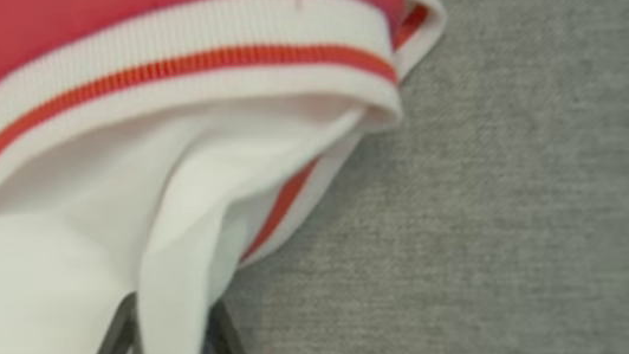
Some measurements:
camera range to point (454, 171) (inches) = 4.4
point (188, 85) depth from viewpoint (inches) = 3.5
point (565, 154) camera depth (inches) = 4.5
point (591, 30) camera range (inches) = 4.9
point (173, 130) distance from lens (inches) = 3.6
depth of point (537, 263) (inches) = 4.1
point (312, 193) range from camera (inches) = 4.0
